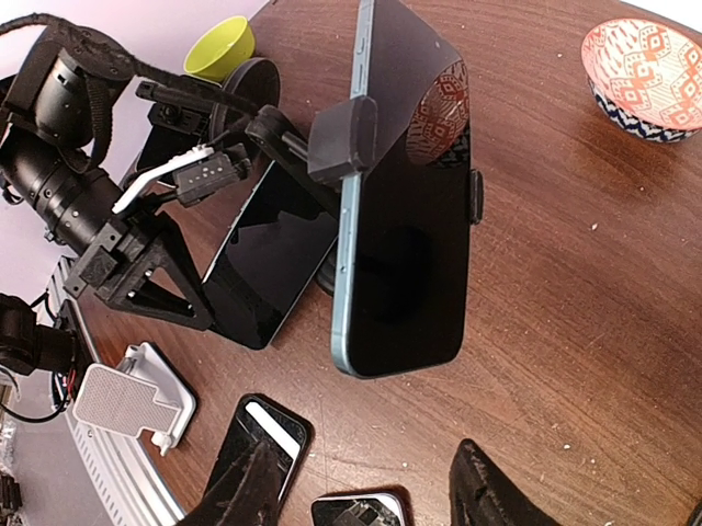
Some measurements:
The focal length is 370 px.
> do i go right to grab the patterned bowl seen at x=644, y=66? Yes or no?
Yes
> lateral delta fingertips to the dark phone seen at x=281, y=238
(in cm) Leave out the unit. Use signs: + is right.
-5.7
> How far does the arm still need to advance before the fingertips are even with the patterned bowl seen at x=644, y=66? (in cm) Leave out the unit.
20.6
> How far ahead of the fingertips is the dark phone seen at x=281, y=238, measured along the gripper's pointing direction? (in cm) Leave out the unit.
18.7
